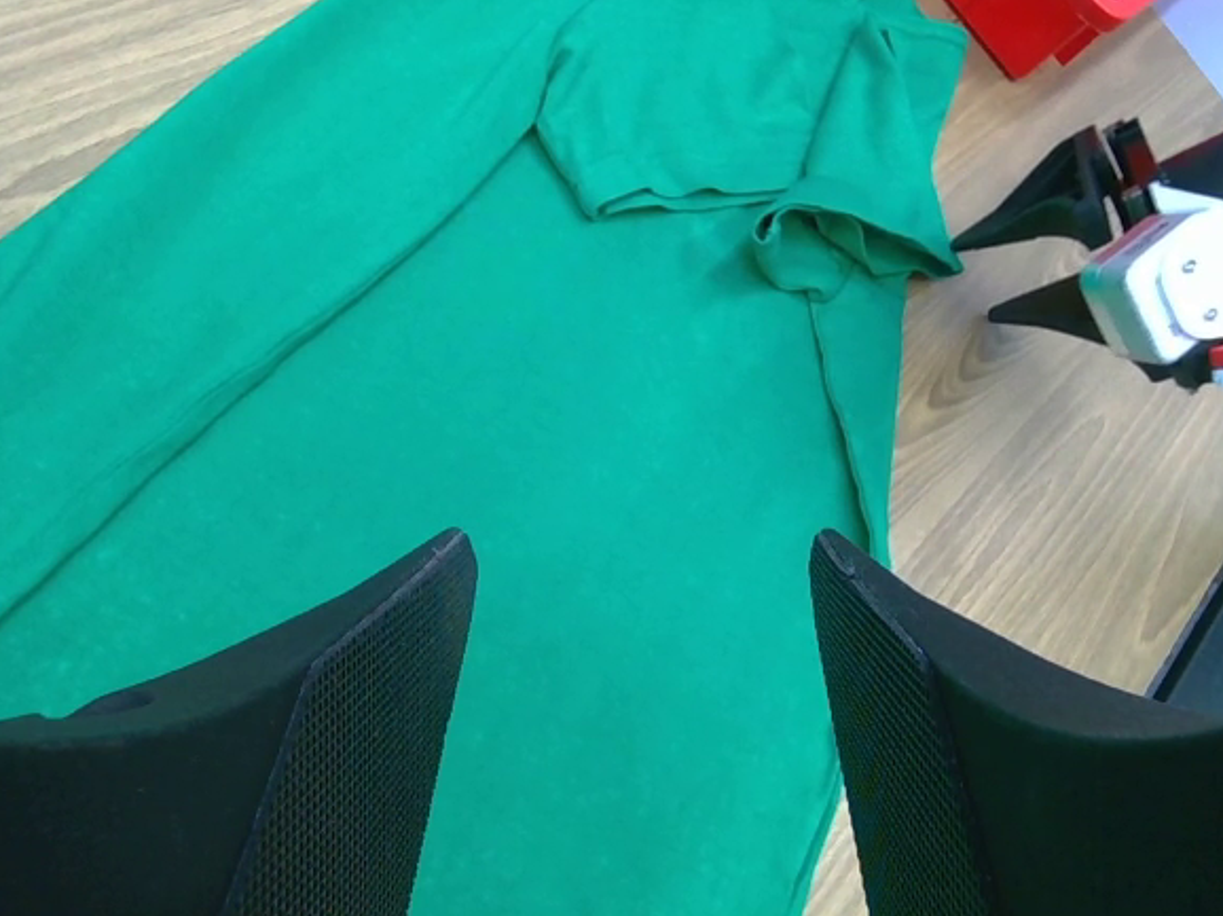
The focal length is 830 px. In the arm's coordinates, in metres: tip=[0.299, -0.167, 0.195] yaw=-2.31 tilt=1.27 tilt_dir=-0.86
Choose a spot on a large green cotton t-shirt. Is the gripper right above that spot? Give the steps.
Large green cotton t-shirt: at (527, 252)
Where the gripper would land: (475, 661)
Offset right in the image ≈ 0.007 m
Offset up in the image ≈ 0.173 m
Image right, in the arm's axes = (cos(yaw), sin(yaw)) = (cos(-2.31), sin(-2.31)) = (-0.674, -0.739)
Image up, in the arm's axes = (-sin(yaw), cos(yaw)) = (0.739, -0.674)
Move = offset right × image right + offset up × image up = 0.007 × (-0.674, -0.739) + 0.173 × (0.739, -0.674) = (0.123, -0.122) m
New position = tip + move = (0.299, -0.167) + (0.123, -0.122) = (0.422, -0.289) m
Distance to move = √(0.123² + (-0.122)²) = 0.173 m
Lined up (within 0.02 m)? 0.173 ≥ 0.02, so no
